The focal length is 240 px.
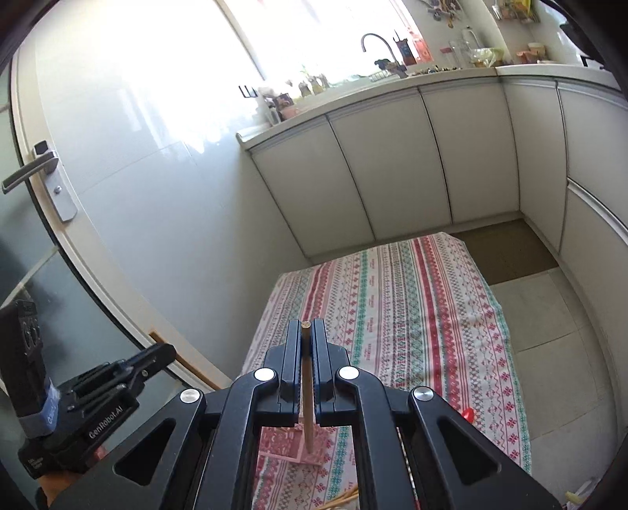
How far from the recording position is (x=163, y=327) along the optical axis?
41.8cm

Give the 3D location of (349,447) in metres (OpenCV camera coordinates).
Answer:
(0.070, 0.303, 0.310)

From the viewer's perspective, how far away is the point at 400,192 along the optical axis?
3.205 feet

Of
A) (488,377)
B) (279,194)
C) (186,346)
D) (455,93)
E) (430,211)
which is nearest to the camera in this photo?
(488,377)

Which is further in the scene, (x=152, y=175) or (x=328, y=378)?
(x=152, y=175)

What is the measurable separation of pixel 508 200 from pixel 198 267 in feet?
4.38

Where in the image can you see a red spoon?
(468,413)

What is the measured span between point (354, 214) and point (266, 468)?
103.8cm

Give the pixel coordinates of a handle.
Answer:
(31, 170)

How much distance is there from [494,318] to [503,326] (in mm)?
28

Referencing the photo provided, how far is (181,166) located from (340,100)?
64.6 centimetres

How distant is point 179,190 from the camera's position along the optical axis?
65.1 centimetres

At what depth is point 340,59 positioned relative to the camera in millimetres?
1077

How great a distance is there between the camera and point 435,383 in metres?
0.33

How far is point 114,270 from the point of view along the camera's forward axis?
34.1cm

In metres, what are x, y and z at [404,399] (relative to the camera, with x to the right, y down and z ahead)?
(0.031, 0.042, 0.063)

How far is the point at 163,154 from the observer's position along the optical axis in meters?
0.60

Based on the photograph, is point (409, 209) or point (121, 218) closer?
point (121, 218)

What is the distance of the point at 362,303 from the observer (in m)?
0.57
